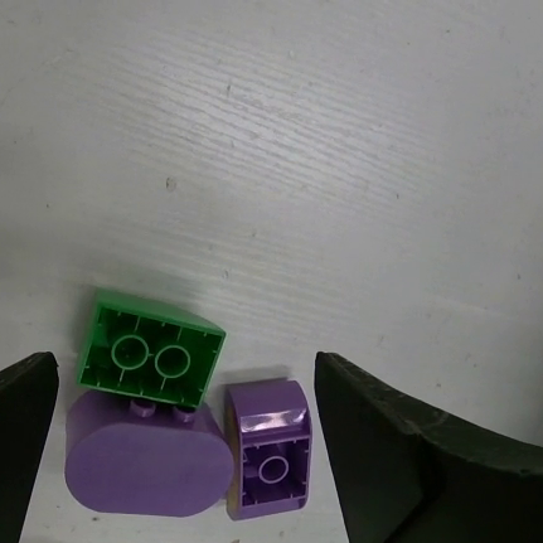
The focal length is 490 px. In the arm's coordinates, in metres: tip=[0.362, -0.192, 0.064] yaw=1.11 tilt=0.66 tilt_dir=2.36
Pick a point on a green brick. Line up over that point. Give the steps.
Green brick: pixel (150, 354)
Spot straight below the gripper: (164, 333)
Gap right in the picture: about -0.005 m
Gap up in the picture: about -0.008 m
Picture right, in the arm's axes = (cos(yaw), sin(yaw)) = (cos(1.11), sin(1.11)) = (0.445, 0.896)
Picture up, in the arm's axes = (-sin(yaw), cos(yaw)) = (-0.896, 0.445)
Move = gap right * picture right + gap up * picture up = -0.005 * (0.445, 0.896) + (-0.008) * (-0.896, 0.445) = (0.005, -0.008) m
Target = tip + move = (0.362, -0.192) + (0.005, -0.008) = (0.367, -0.200) m
Length of the move = sqrt(0.005^2 + (-0.008)^2) = 0.009 m
Lined up to begin with (within 0.02 m)? 0.009 < 0.02, so yes
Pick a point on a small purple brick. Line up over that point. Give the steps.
Small purple brick: pixel (270, 451)
Spot straight below the gripper: (164, 333)
Gap right in the picture: about 0.043 m
Gap up in the picture: about -0.056 m
Picture right, in the arm's axes = (cos(yaw), sin(yaw)) = (cos(1.11), sin(1.11)) = (0.445, 0.896)
Picture up, in the arm's axes = (-sin(yaw), cos(yaw)) = (-0.896, 0.445)
Move = gap right * picture right + gap up * picture up = 0.043 * (0.445, 0.896) + (-0.056) * (-0.896, 0.445) = (0.069, 0.014) m
Target = tip + move = (0.362, -0.192) + (0.069, 0.014) = (0.431, -0.178) m
Length of the move = sqrt(0.069^2 + 0.014^2) = 0.070 m
Lined up to begin with (within 0.02 m)? 0.070 >= 0.02, so no
